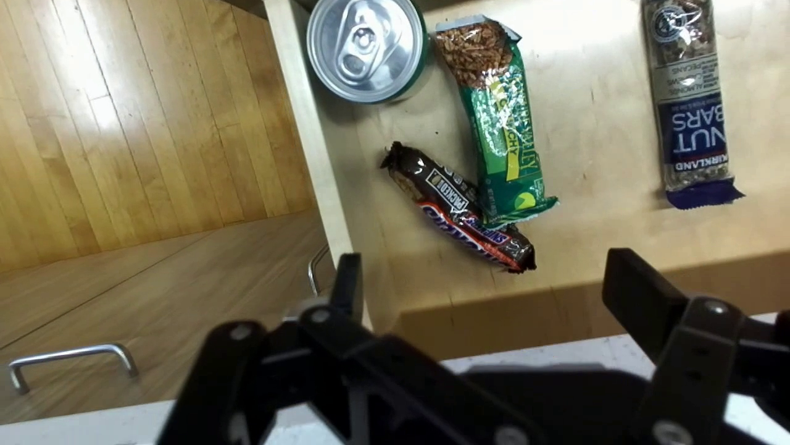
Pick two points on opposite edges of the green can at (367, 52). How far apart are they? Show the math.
Actual size ≈ 5.5 cm
Opposite edges: (308, 52), (424, 52)
Apparent size = 424 − 308 = 116 px
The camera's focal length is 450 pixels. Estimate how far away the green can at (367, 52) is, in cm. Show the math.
Distance = focal length × actual size ÷ apparent size = 450 × 5.5 ÷ 116 = 21.3 cm
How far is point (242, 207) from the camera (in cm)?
109.9
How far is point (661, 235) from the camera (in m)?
0.32
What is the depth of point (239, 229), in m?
0.98
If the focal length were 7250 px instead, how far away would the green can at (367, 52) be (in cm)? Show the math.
Distance = focal length × actual size ÷ apparent size = 7250 × 5.5 ÷ 116 = 343.8 cm
